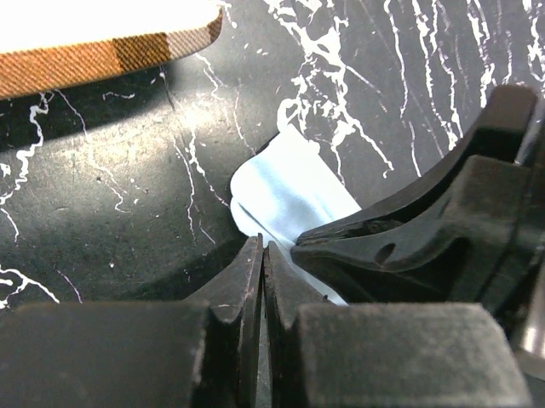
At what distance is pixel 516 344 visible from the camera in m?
0.06

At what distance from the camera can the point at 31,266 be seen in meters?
0.13

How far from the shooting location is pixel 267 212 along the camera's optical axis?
176 millimetres

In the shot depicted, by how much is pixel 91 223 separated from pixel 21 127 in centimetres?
4.6

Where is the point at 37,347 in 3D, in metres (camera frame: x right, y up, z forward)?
(-0.022, -0.013, 0.031)

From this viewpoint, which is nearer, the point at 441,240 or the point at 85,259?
the point at 441,240

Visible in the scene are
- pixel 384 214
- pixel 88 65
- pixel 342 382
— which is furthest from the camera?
pixel 384 214

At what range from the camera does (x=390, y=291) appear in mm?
125

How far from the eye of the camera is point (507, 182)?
70 mm

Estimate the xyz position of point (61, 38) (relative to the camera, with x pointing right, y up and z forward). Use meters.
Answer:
(-0.056, 0.046, 0.090)

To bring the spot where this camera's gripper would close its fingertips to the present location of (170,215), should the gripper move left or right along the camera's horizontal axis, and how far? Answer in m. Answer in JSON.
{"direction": "left", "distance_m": 0.043}

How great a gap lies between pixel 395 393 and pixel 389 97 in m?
0.22

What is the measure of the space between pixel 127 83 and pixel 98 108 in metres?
0.02

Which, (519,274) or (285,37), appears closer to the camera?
(519,274)

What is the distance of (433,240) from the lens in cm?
7.9

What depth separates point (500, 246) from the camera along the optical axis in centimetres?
6.6

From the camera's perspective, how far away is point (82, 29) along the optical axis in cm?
9.4

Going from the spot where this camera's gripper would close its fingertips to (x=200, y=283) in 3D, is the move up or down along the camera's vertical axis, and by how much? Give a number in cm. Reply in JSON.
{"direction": "down", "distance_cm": 1.9}

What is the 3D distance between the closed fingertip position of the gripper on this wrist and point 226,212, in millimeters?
30

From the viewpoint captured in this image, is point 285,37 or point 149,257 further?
point 285,37

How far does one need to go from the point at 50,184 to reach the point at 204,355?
0.13 meters

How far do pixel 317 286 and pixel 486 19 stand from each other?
0.26 m

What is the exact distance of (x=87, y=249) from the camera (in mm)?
140

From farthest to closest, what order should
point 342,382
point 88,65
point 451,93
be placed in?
point 451,93
point 88,65
point 342,382

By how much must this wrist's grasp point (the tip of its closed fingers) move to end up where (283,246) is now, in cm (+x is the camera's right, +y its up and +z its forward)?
(1.1, -0.2, 3.1)

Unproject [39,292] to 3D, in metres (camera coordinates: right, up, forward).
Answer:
(-0.090, -0.035, 0.132)

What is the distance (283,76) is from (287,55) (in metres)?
0.01
